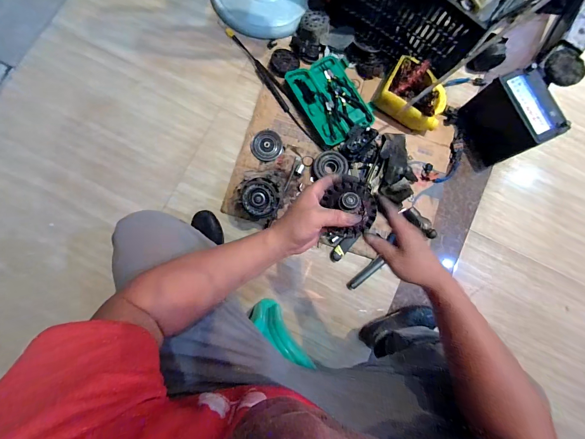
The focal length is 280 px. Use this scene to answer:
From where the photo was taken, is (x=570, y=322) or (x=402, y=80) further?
(x=570, y=322)

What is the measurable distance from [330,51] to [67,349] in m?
1.095

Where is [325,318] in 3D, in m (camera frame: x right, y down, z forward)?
(0.107, 0.320, 0.897)

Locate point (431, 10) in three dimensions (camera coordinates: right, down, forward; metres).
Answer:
(0.408, -0.616, 0.820)

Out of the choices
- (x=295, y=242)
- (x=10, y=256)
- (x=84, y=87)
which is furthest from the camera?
(x=84, y=87)

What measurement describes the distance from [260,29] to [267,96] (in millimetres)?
271

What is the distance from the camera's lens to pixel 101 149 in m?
0.949

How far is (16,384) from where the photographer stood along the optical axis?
0.704 ft

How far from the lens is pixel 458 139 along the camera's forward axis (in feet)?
3.222

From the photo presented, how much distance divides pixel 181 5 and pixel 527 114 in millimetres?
1226

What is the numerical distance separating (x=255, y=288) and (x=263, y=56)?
81.6cm

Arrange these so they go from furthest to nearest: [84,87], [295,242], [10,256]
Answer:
[84,87] > [10,256] > [295,242]

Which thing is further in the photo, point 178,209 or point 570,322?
point 570,322

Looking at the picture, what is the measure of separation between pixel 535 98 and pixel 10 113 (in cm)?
163.6

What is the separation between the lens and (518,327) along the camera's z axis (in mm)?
1006

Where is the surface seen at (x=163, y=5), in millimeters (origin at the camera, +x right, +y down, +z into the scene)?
(-479, -797, 1036)

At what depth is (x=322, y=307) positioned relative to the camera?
2.968 ft

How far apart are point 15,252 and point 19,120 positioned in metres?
0.436

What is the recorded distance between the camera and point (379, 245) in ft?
1.373

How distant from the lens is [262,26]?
1006 mm

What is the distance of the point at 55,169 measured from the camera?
0.926 metres

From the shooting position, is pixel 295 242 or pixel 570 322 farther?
pixel 570 322

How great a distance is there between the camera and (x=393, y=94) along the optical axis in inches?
34.77
